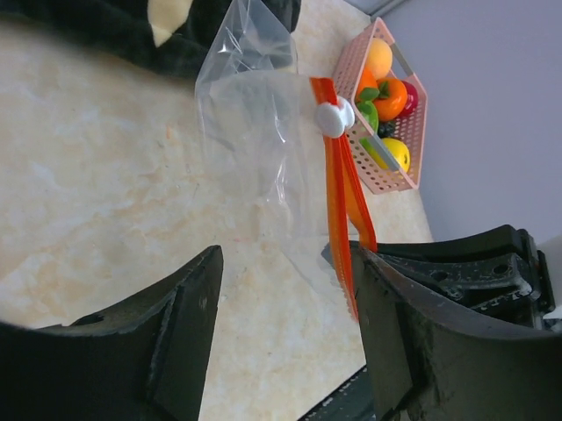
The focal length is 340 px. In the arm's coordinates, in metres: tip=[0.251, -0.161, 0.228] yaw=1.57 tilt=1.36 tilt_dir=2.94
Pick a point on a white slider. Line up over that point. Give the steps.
White slider: pixel (334, 116)
Going straight down, the gripper lands at: (122, 305)
Gap right in the image ≈ -0.004 m
Gap up in the image ≈ 0.053 m
Image right, in the arm's axes = (cos(yaw), sin(yaw)) = (cos(1.57), sin(1.57)) = (0.001, 1.000)
Image up, in the arm's axes = (-sin(yaw), cos(yaw)) = (-1.000, 0.001)
Move = gap right × image right + gap up × image up = -0.004 × (0.001, 1.000) + 0.053 × (-1.000, 0.001) = (-0.053, -0.004) m
New position = tip + move = (0.251, -0.161) + (-0.053, -0.004) = (0.198, -0.165) m
Distance to move = √((-0.053)² + (-0.004)²) = 0.053 m
Lined up to begin with (within 0.02 m)? 0.053 ≥ 0.02, so no
